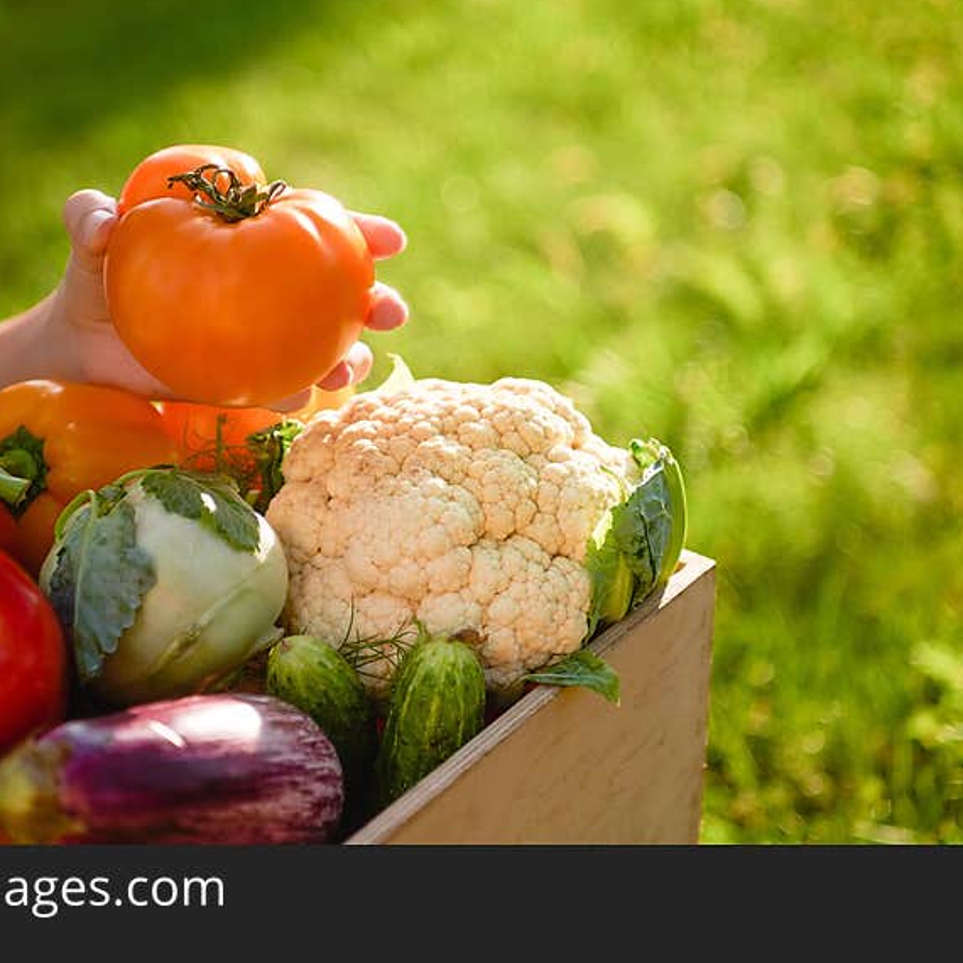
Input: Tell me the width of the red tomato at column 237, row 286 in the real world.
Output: 100 mm
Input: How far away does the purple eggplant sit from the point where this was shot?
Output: 715 mm
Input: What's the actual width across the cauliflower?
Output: 156 mm
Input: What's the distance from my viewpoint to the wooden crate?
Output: 850 mm
